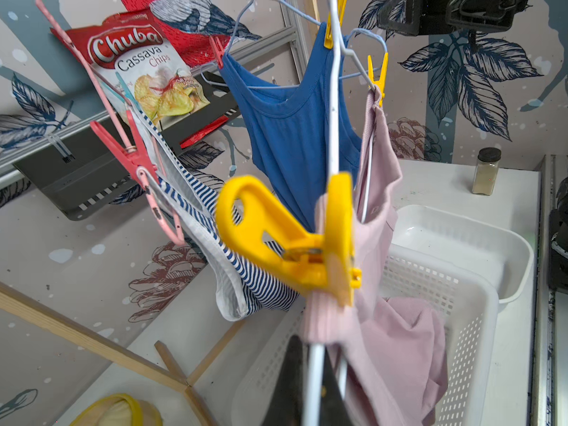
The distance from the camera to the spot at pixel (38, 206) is 49.5 centimeters.
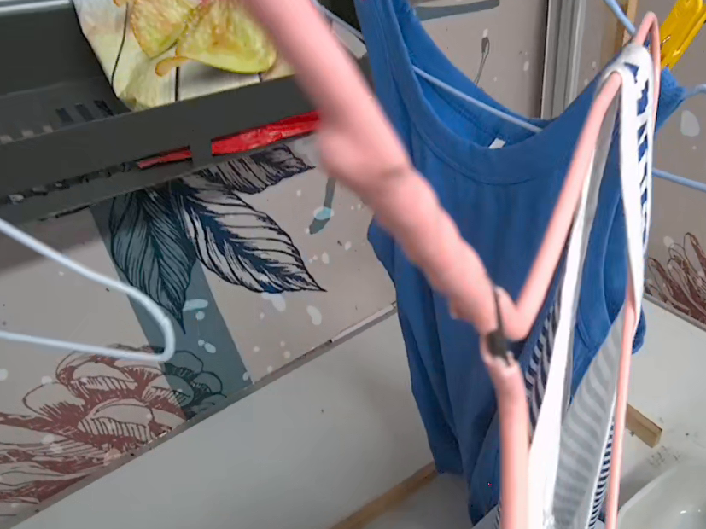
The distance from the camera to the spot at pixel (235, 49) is 50.5 centimeters.
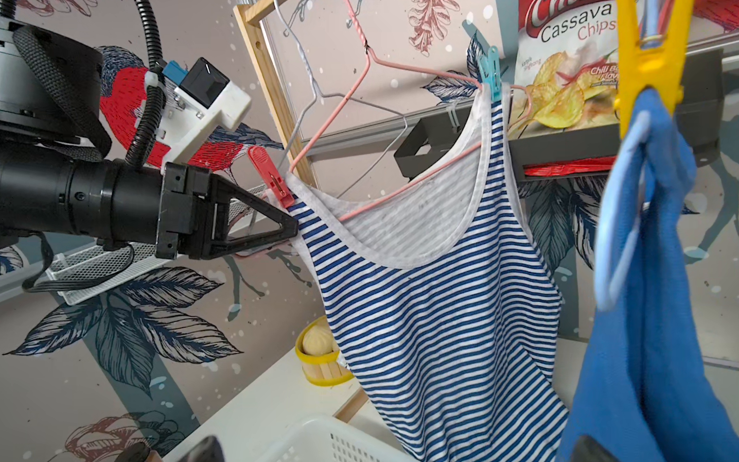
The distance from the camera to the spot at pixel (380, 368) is 36.5 centimeters.
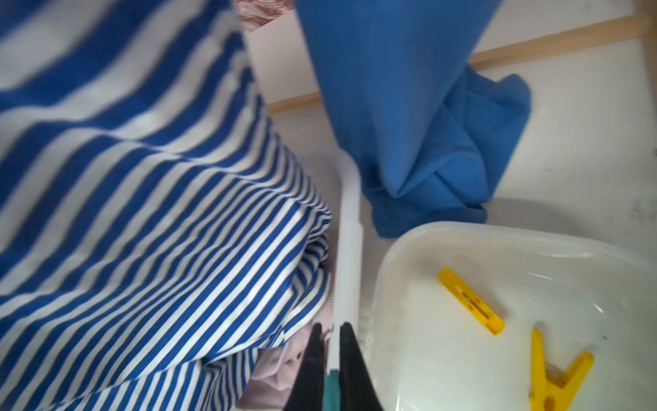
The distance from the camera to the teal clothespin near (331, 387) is 7.7 centimeters.
